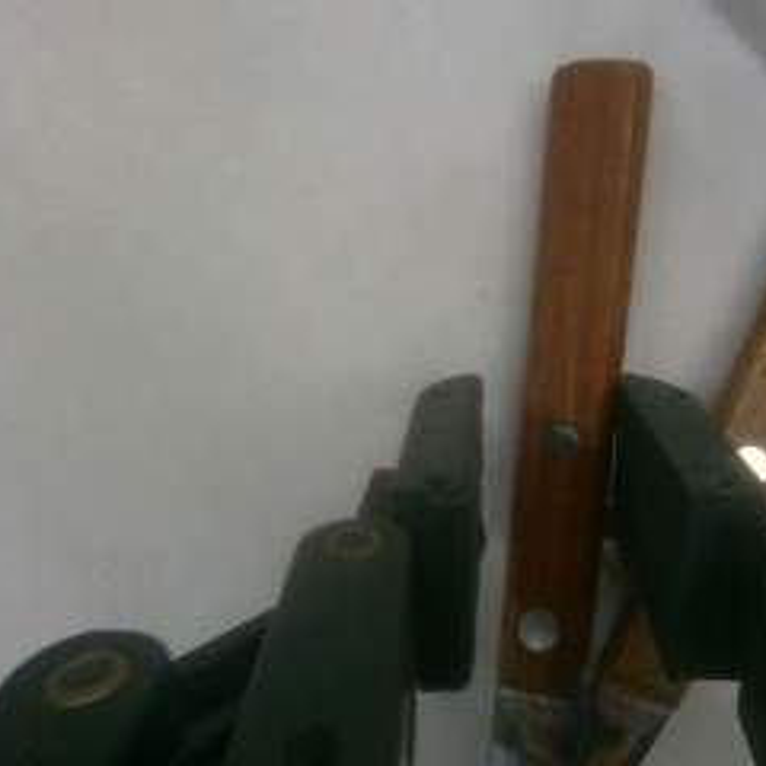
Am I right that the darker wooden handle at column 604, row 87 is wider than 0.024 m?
No.
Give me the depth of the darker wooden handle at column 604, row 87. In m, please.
From the viewpoint of this photo, the darker wooden handle at column 604, row 87 is 0.108 m away.
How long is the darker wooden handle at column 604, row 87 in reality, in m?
Measured along its longest side, the darker wooden handle at column 604, row 87 is about 0.097 m.
